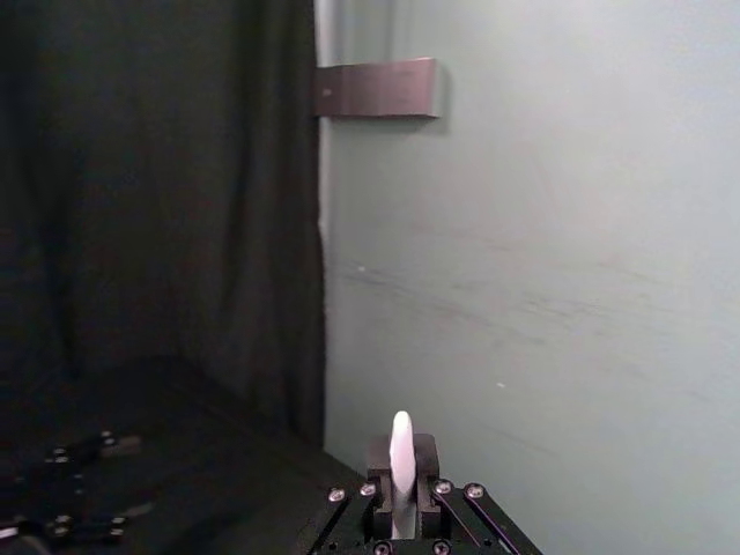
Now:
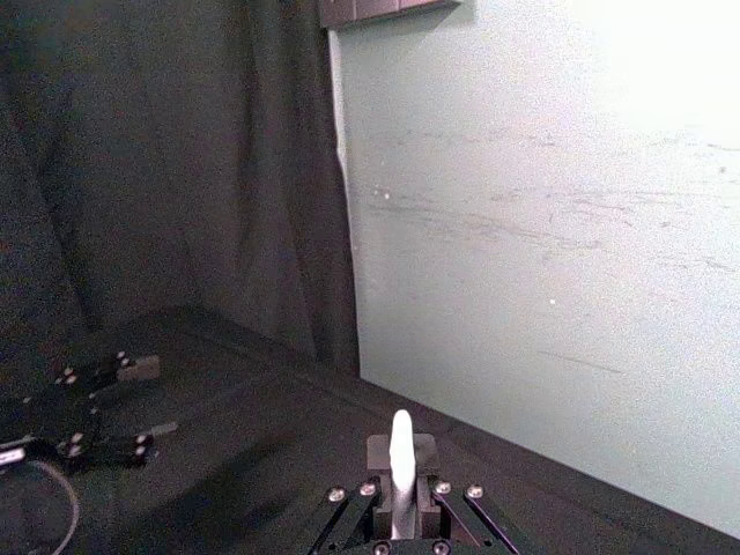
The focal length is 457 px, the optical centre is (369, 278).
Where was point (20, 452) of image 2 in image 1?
[13, 530]
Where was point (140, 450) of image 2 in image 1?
[116, 531]
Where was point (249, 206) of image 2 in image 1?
[234, 267]
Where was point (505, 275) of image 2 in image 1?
[462, 356]
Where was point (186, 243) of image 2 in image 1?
[172, 297]
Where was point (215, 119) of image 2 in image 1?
[210, 189]
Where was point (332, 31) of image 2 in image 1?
[325, 120]
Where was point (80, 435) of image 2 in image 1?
[66, 517]
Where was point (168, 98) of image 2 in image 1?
[168, 170]
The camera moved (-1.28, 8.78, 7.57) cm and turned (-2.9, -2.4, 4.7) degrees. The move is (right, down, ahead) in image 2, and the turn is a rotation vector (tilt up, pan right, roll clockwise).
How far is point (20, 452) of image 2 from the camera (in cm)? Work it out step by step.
Same point in image 1: (13, 530)
Lens distortion: small
Without the rotation = (13, 530) rotated by (2.9, 2.4, -4.7) degrees = (71, 519)
Shift in y = 519 − 452 = 67 px
Pixels from centre = 519 − 278 = 241 px
Depth = (focal length × move down − pixels from centre × move ahead) / shift = (457 × 8.78 − 241 × 7.57) / 67 = (4012.46 − 1824.37) / 67 = 2188.09 / 67 = 32.7 cm
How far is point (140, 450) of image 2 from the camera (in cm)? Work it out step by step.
Same point in image 1: (116, 531)
Lens distortion: small
Without the rotation = (116, 531) rotated by (2.9, 2.4, -4.7) degrees = (166, 515)
Shift in y = 515 − 450 = 65 px
Pixels from centre = 515 − 278 = 237 px
Depth = (focal length × move down − pixels from centre × move ahead) / shift = (457 × 8.78 − 237 × 7.57) / 65 = (4012.46 − 1794.09) / 65 = 2218.37 / 65 = 34.1 cm
